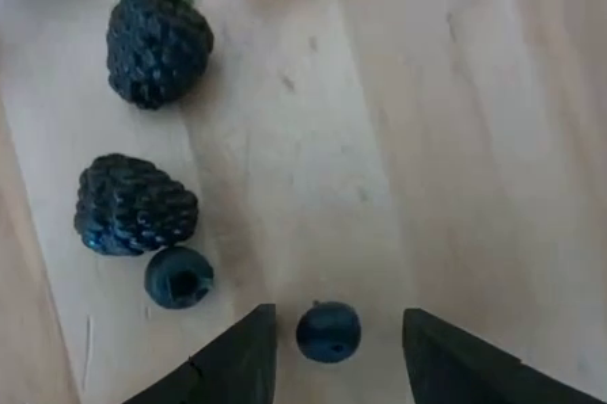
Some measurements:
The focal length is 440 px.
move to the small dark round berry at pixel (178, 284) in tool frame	4 cm to the left; 1 cm up; 0 cm back
